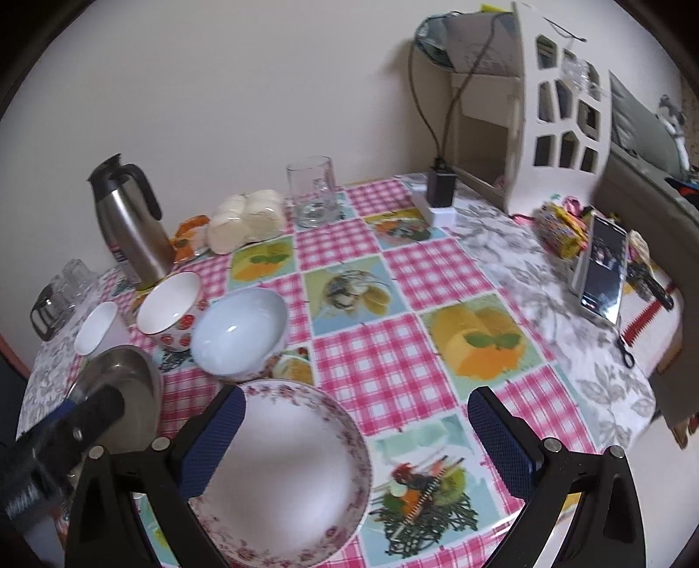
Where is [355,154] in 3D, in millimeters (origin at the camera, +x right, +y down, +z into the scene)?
(2, -373, 574)

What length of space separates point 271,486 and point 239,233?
0.40 metres

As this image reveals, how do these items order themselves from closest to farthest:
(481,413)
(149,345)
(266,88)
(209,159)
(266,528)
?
(481,413) < (266,528) < (149,345) < (266,88) < (209,159)

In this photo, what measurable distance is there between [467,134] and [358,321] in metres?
0.62

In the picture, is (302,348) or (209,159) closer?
(302,348)

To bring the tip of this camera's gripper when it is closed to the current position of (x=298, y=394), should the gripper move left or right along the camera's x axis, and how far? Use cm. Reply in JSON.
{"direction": "left", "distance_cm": 5.3}

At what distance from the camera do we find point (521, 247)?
378mm

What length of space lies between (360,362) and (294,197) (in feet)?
1.09

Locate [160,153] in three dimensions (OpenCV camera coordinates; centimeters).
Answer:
(-45.0, -36.1, 42.5)

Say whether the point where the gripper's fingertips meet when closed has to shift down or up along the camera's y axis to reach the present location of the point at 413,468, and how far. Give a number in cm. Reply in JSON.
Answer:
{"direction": "down", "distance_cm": 10.0}

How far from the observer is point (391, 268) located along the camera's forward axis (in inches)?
14.59

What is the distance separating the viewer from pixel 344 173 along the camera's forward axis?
60.3cm

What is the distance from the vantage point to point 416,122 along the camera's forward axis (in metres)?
0.55

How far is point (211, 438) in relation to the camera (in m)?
0.07

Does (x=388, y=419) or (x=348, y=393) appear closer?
(x=388, y=419)

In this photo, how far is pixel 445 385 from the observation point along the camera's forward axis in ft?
0.81

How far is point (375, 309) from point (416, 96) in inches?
22.23

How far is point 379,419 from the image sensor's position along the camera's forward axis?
0.23 meters

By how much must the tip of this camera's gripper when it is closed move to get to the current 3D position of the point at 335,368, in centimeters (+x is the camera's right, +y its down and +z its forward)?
(-2.1, 2.6, 14.6)

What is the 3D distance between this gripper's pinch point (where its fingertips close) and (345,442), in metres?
0.11

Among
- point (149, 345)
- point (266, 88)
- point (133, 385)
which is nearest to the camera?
point (133, 385)

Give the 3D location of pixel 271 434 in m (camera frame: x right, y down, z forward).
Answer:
(-0.079, 0.120, 0.225)

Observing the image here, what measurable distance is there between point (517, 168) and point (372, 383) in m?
0.46

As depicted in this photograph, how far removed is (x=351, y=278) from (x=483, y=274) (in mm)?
188

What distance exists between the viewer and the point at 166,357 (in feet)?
1.00

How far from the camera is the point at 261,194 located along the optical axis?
0.44 m
